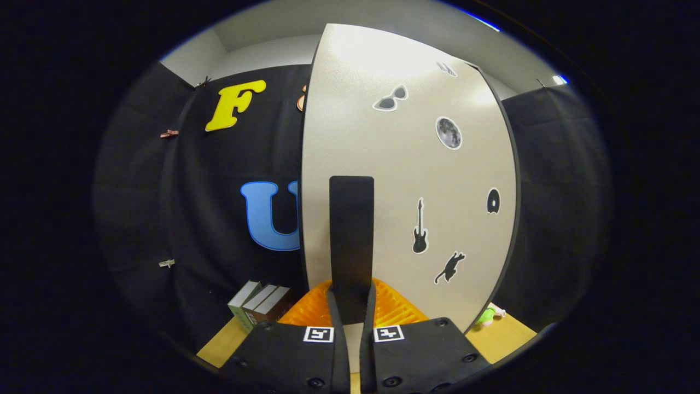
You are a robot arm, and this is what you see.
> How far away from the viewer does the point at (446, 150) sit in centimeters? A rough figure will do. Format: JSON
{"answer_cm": 20}
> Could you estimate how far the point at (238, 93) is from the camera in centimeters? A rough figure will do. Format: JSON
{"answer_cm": 61}
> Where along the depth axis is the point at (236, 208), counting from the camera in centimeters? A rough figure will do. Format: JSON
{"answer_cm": 64}
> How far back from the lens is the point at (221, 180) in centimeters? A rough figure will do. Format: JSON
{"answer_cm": 63}
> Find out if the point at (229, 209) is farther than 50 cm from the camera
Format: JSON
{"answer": true}
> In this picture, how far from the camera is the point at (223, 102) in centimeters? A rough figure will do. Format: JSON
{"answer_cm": 60}
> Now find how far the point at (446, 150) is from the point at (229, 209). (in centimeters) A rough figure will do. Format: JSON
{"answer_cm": 80}
